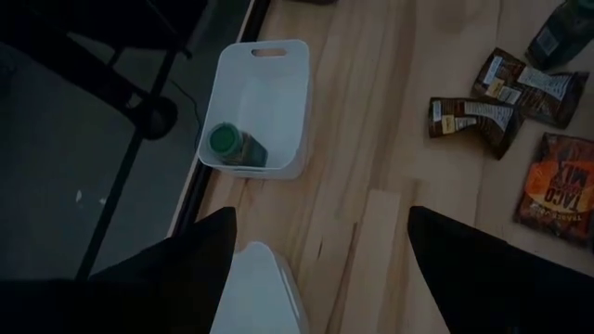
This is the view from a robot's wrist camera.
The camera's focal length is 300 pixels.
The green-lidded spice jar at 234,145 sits 27.5 cm from the gripper's fingertips.
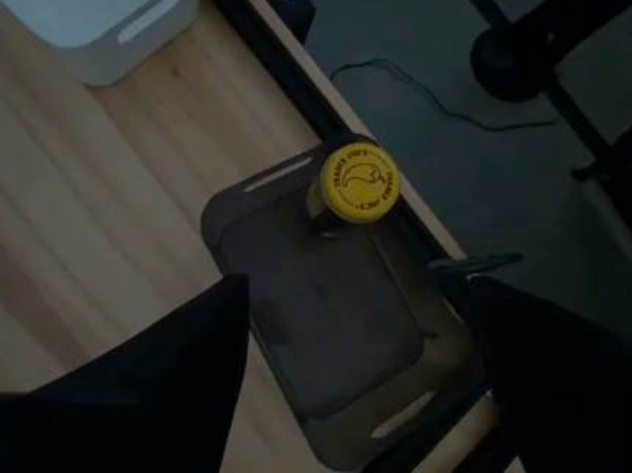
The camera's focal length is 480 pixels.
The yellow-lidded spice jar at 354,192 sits 18.7 cm from the gripper's fingertips.
